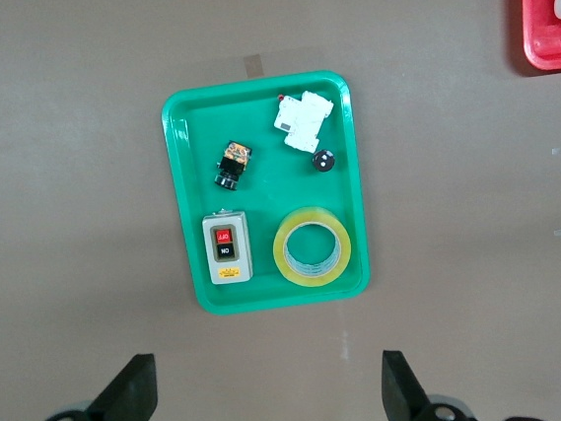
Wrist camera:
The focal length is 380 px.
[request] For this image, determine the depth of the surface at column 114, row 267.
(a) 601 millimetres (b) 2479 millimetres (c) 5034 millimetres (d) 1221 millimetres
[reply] (a) 601 millimetres
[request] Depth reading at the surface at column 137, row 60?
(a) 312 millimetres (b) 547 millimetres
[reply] (b) 547 millimetres
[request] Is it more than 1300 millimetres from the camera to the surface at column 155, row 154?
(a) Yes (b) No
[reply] (b) No
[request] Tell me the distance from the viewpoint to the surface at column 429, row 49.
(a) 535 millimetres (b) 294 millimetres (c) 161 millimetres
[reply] (a) 535 millimetres
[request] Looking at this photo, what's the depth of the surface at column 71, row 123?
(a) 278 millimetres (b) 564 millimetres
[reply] (b) 564 millimetres
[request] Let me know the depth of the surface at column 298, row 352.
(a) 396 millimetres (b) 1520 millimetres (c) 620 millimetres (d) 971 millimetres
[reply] (c) 620 millimetres
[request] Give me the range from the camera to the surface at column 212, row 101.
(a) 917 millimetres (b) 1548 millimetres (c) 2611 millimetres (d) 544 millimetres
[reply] (d) 544 millimetres
